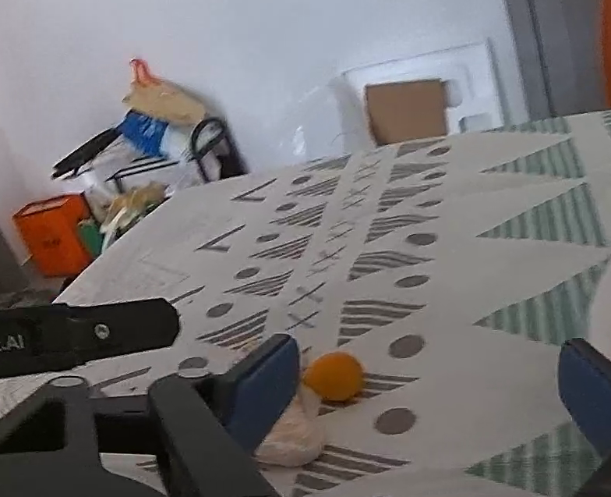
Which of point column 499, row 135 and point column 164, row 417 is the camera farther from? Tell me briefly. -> Looks like point column 499, row 135.
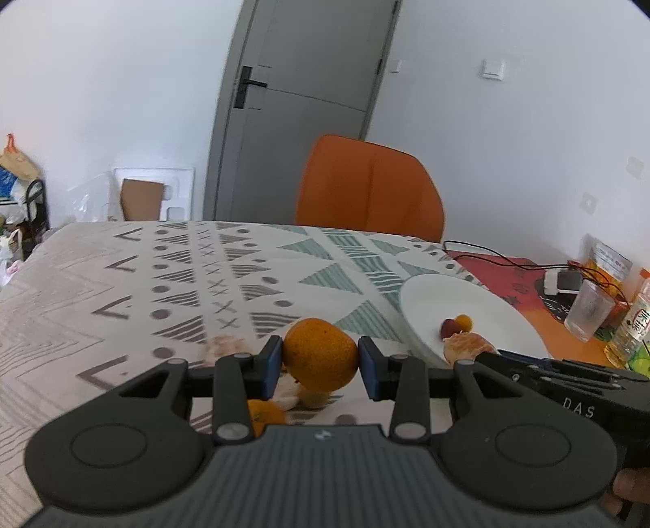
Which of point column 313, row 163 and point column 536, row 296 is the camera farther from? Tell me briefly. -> Looks like point column 313, row 163.
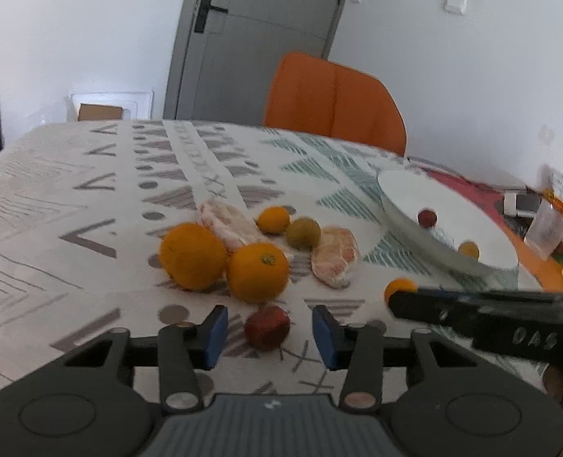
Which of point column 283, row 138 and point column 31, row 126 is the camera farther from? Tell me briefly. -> Looks like point column 31, row 126.
